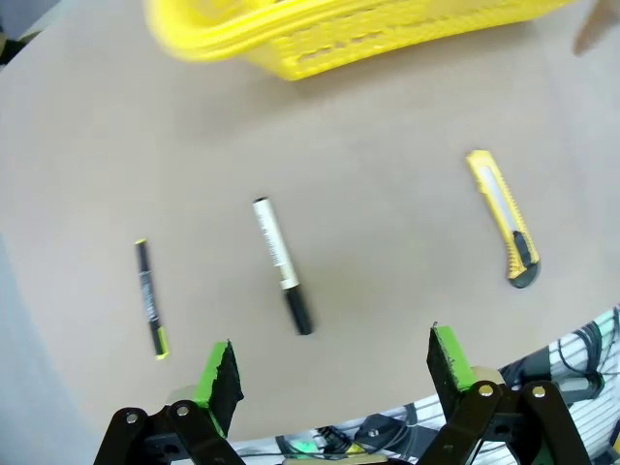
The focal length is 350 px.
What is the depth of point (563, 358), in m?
0.461
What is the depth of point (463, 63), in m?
0.286
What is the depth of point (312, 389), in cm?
35.0
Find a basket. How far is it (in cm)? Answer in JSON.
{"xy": [223, 29], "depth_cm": 12.2}
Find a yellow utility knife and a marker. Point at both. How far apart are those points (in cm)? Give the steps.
Yellow utility knife: pixel (524, 261), depth ≈ 29.4 cm
Marker: pixel (265, 217), depth ≈ 32.2 cm
Gap in the image plane ≈ 25.2 cm
Depth gap = 32.2 - 29.4 = 2.8 cm
Straight-line distance = sqrt(gap in the image plane^2 + depth gap^2) = sqrt(25.2^2 + 2.8^2) = 25.4 cm
